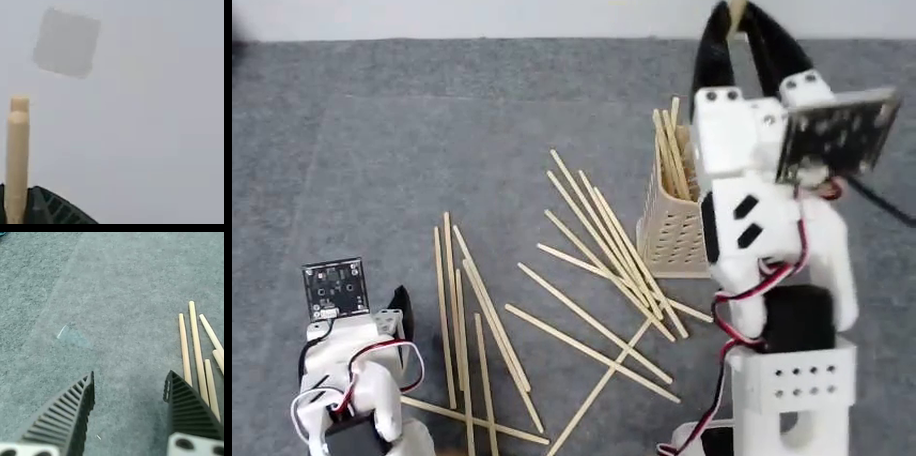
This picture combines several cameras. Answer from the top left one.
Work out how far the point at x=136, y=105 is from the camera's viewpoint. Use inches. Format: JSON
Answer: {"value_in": 17}
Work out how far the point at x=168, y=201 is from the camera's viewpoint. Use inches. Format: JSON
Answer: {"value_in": 18}
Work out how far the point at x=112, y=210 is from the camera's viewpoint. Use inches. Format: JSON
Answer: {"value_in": 18}
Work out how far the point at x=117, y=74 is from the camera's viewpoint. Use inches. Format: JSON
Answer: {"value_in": 17}
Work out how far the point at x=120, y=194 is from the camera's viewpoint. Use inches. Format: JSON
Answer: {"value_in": 18}
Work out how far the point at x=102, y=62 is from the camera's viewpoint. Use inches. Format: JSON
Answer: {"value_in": 17}
